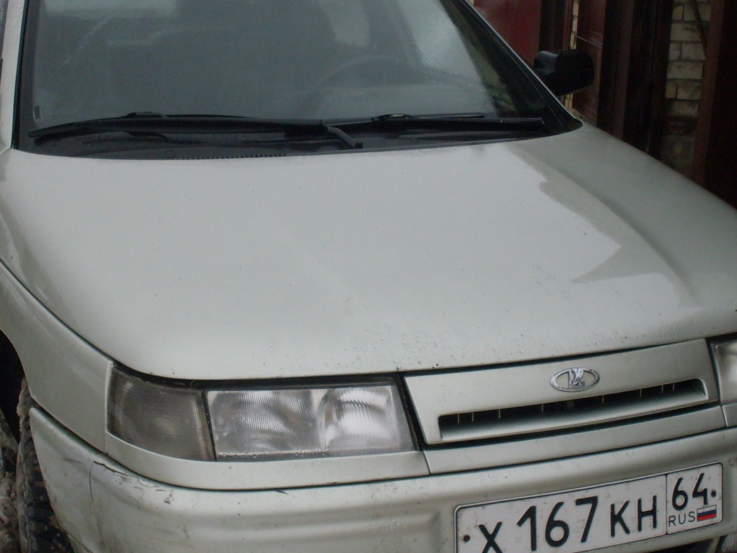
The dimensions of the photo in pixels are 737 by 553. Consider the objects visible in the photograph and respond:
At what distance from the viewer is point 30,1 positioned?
3.09 metres

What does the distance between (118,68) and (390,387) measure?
137 centimetres

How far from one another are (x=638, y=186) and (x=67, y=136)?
1.36 metres

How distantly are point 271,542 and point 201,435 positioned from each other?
0.22 meters

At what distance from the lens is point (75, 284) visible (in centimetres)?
221

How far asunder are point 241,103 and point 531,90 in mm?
852

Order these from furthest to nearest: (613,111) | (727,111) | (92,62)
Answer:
1. (613,111)
2. (727,111)
3. (92,62)

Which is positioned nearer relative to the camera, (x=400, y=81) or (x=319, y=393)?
(x=319, y=393)

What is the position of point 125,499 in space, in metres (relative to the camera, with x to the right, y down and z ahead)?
(-0.41, 0.38, 2.00)

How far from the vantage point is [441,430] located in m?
2.02

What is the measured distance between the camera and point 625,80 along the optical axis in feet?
19.2

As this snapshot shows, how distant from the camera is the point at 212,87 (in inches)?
117

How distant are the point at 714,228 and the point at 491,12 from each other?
5.55 m

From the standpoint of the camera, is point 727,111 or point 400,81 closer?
point 400,81

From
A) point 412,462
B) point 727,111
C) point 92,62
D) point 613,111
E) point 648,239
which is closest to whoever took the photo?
point 412,462

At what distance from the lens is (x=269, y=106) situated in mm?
2956

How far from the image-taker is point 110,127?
9.29 ft

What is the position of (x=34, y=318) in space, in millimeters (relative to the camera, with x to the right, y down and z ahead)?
(-651, 81, 2298)

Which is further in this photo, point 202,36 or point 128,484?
point 202,36

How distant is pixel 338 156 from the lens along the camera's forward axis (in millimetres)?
2765

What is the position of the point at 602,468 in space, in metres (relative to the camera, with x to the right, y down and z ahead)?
(0.40, 0.33, 2.06)

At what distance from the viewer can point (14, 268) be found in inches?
96.3

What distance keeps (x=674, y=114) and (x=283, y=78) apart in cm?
345
